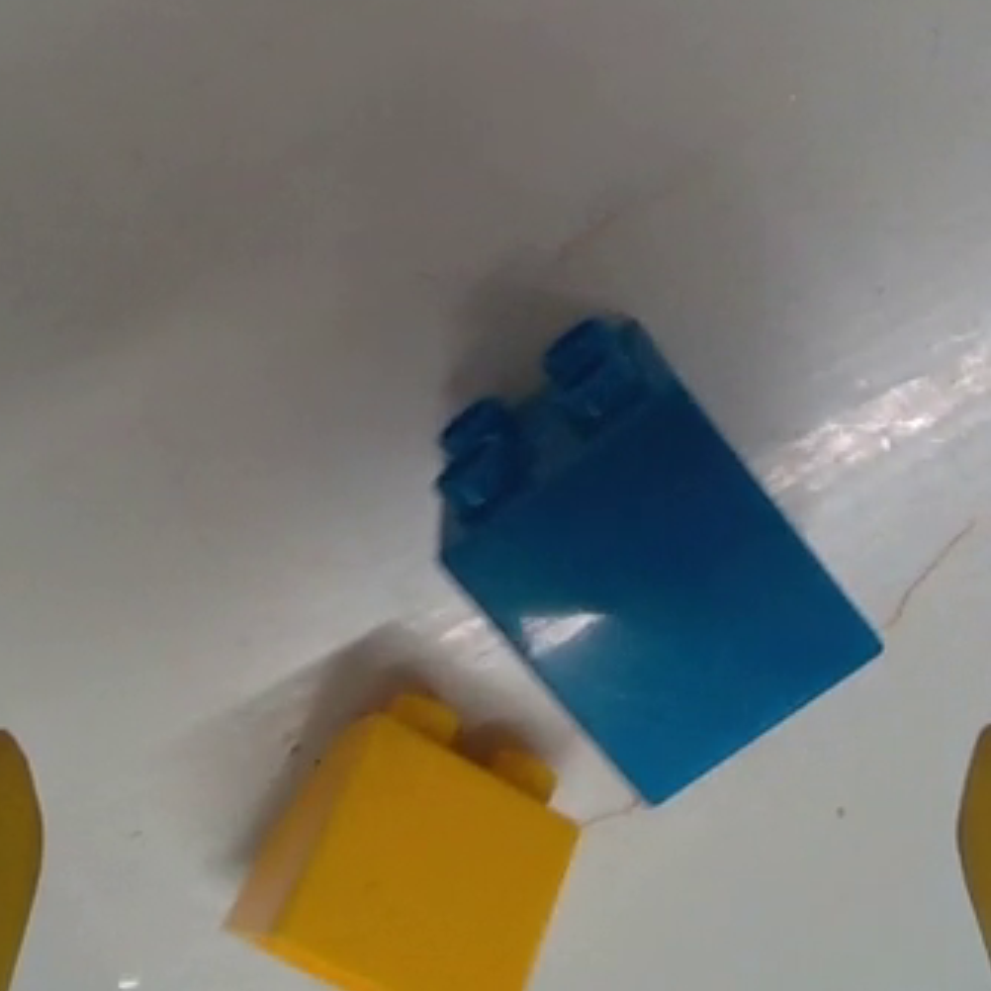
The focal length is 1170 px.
Prompt: To make the orange brick at <410, 876> bump the blue brick at <654, 594> by a sideways shove, should the shove go leftward or rightward, as the camera sees it?
Response: rightward

Prompt: In a horizontally flipped copy of this image, which side of the orange brick at <410, 876> would the blue brick at <654, 594> be on, left or right?
Response: left

